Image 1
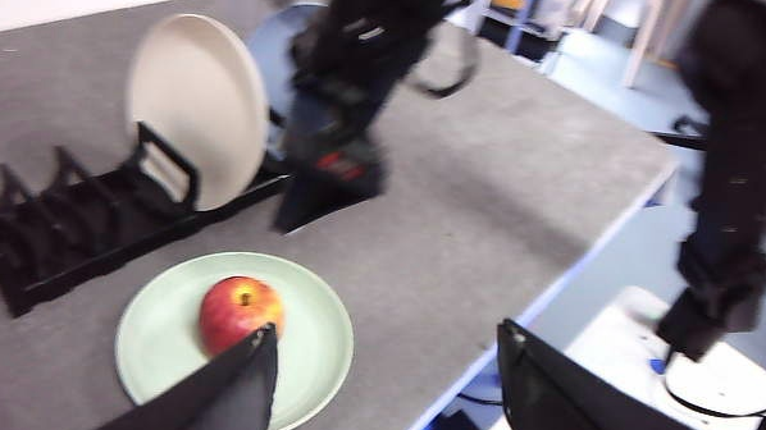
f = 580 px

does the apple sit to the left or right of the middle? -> Left.
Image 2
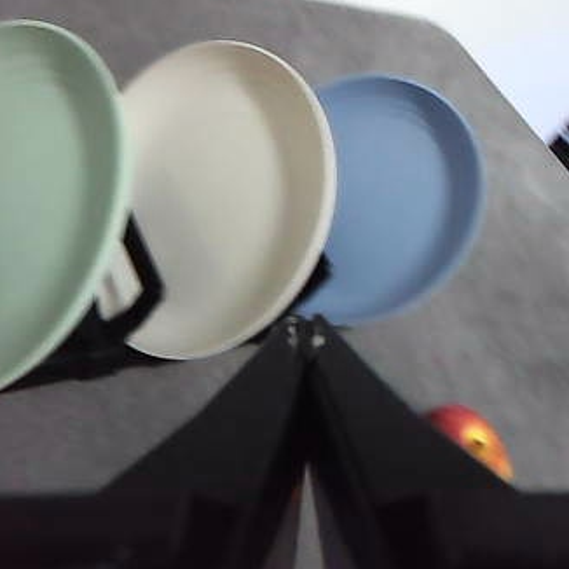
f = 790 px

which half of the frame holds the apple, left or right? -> Right.
